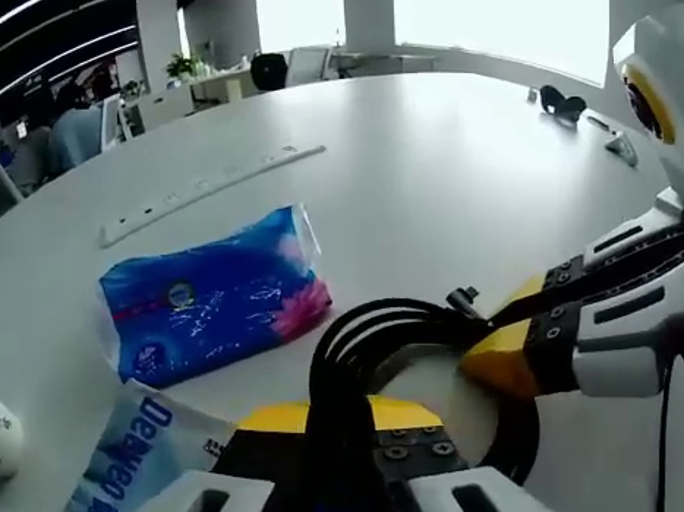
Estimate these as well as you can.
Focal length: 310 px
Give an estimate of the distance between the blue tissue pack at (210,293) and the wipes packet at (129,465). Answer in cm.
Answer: About 11.0 cm.
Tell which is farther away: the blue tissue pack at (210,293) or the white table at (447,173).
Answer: The white table.
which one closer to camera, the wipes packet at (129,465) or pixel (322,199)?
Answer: The wipes packet at (129,465).
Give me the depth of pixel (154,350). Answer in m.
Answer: About 0.144 m.
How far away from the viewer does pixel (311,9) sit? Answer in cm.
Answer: About 268.1 cm.
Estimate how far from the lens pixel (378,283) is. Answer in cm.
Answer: About 19.4 cm.
